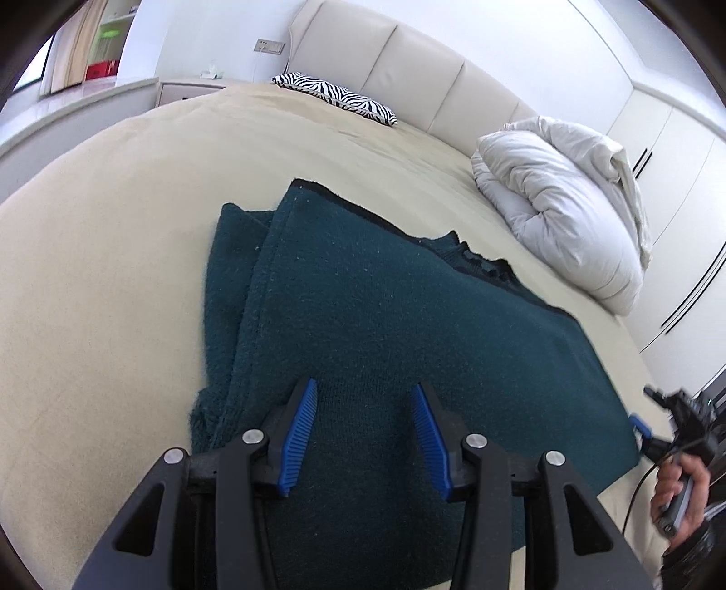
Compare the white crumpled duvet @ <558, 209> with the zebra-print pillow @ <336, 98>: which one is closer to the camera?

the white crumpled duvet

Is the camera closer to the dark teal knit garment @ <372, 327> than to the surface at <569, 165>? Yes or no?

yes

how far is it the surface at <569, 165> to the zebra-print pillow @ <336, 98>

approx. 36.1 inches

If I drew a straight line from the dark teal knit garment @ <372, 327> to the white crumpled duvet @ <558, 209>, how long would it be?

approx. 21.7 inches

Need depth of the surface at <473, 84> from the camera.

approx. 42.6 inches

Estimate the distance from the camera to the surface at <386, 475>.

approx. 3.9 inches

The surface at <416, 110> is less than 100 inches from camera, true? Yes or no?

yes

